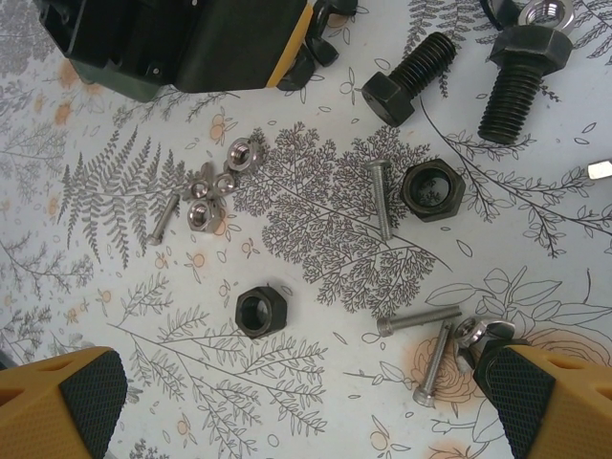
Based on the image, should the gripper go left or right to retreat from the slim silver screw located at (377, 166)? Left.
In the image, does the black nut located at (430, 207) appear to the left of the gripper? No.
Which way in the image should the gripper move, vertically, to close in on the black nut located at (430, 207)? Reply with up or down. Up.
